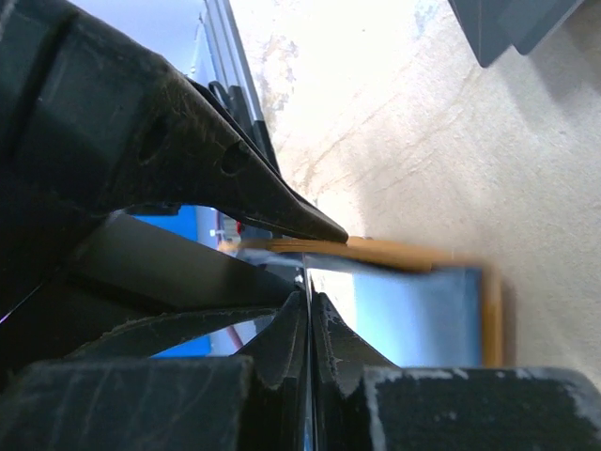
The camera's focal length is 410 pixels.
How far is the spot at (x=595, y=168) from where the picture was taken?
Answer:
Approximately 12.7 cm.
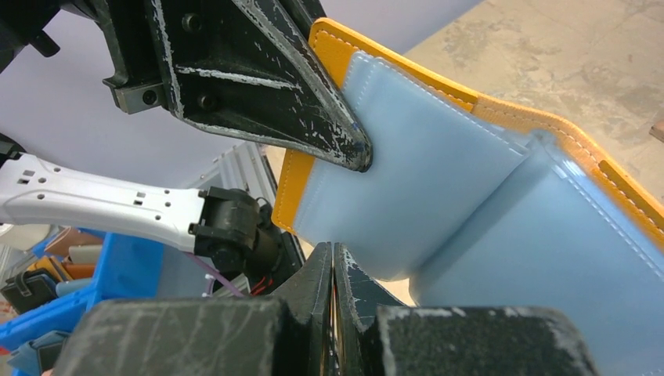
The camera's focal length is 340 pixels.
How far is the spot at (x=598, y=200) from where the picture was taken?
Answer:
Approximately 9.1 cm.
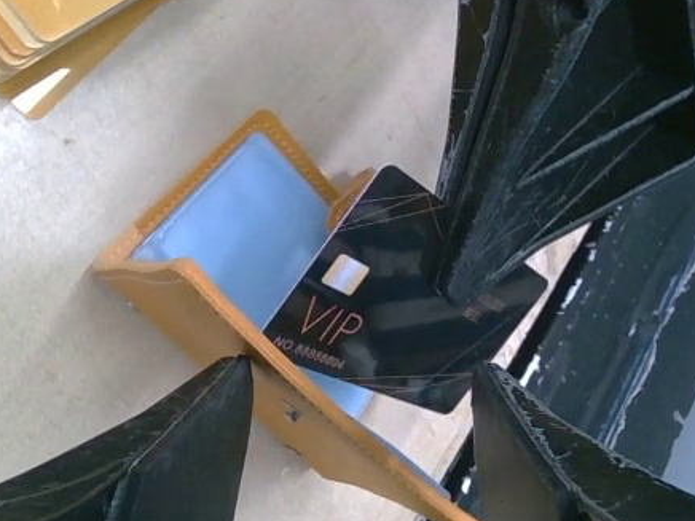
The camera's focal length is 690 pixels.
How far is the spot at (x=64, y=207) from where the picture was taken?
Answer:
Approximately 20.3 cm.
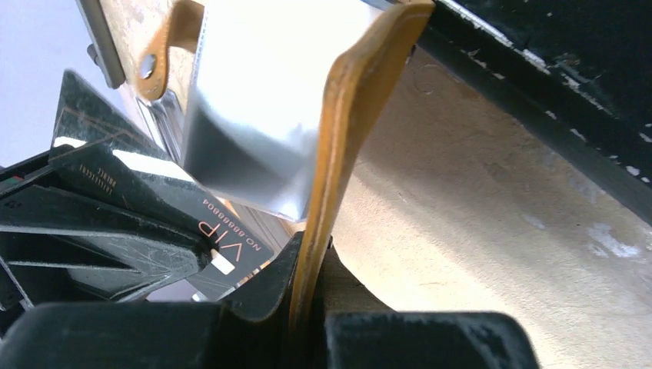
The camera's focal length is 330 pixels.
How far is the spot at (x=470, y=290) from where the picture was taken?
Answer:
Approximately 14.9 cm.
